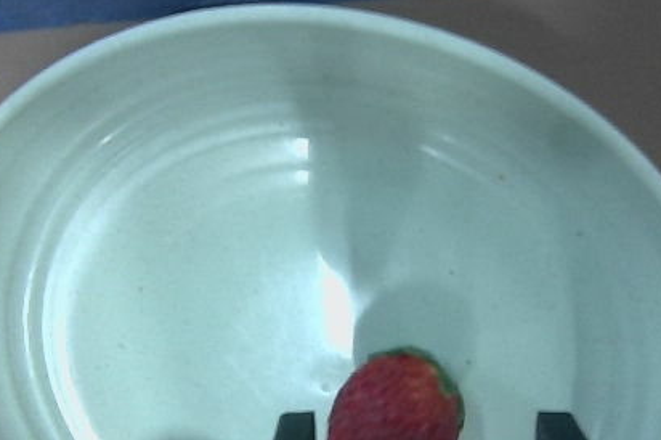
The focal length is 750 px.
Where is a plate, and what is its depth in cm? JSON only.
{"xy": [235, 201], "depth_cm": 17.9}
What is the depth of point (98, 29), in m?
0.17
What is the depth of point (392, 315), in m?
0.19
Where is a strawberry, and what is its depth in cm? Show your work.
Position in the image: (398, 410)
Edges: (329, 432), (462, 403)
Size in pixels = sqrt((462 - 329)**2 + (432 - 403)**2) = 136 px
Physical size ~ 3.5 cm
Distance = focal length * physical size / size in pixels = 750 * 3.5 / 136 = 19.3 cm
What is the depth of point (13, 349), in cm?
19.6
